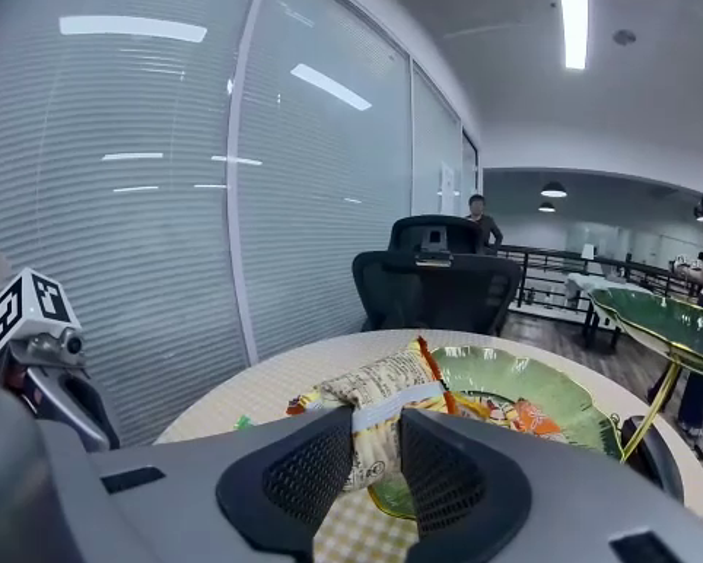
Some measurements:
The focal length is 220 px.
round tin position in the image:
Round tin not found.
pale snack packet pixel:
(371, 394)
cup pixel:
Not in view.
